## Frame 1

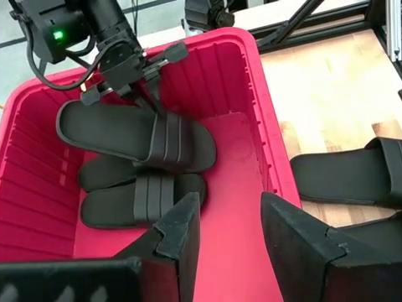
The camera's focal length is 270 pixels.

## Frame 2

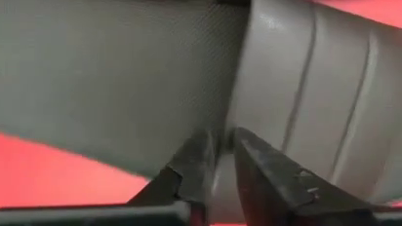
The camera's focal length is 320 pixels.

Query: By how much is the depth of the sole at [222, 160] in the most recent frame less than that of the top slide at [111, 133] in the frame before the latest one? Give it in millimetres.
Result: 320 mm
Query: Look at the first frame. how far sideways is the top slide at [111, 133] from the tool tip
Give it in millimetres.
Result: Left by 164 mm
